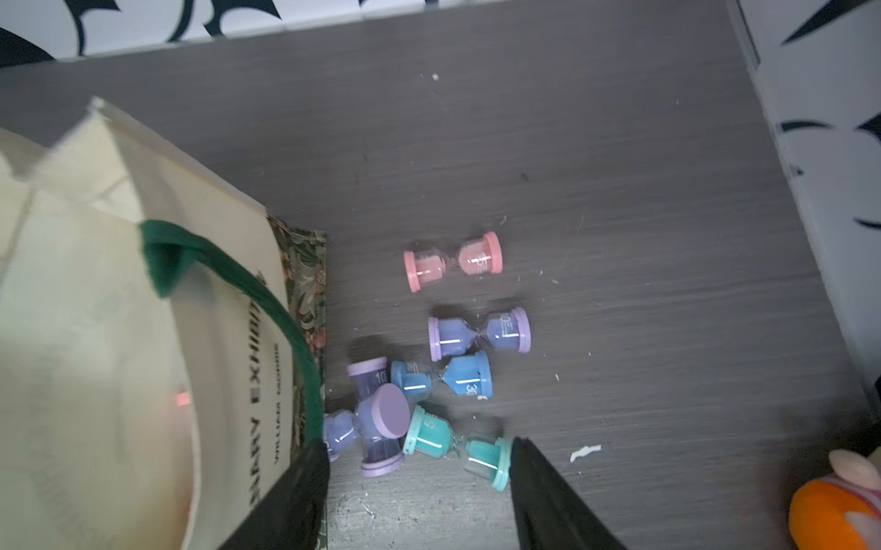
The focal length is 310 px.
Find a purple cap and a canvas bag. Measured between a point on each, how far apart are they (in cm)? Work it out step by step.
Purple cap: pixel (371, 365), depth ~ 31.6 cm
Canvas bag: pixel (148, 422), depth ~ 25.2 cm
Gap across the image ~ 17.3 cm
Depth gap = 31.6 - 25.2 = 6.4 cm
Straight-line distance = sqrt(gap across the image**2 + depth gap**2) = sqrt(17.3**2 + 6.4**2) = 18.4 cm
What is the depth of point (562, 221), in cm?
36.3
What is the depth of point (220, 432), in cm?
15.6
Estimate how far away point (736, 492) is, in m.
0.297
